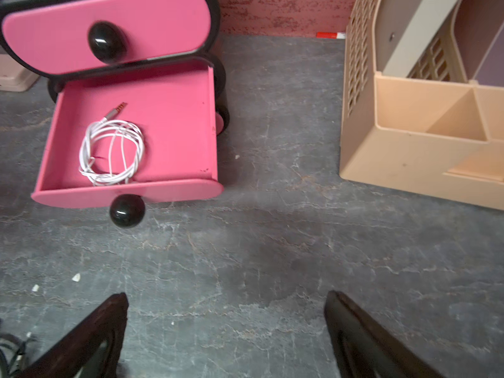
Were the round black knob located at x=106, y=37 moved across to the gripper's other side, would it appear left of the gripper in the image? No
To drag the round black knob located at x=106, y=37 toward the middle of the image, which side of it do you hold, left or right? Right
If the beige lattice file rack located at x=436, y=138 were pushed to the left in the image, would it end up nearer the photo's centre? Yes
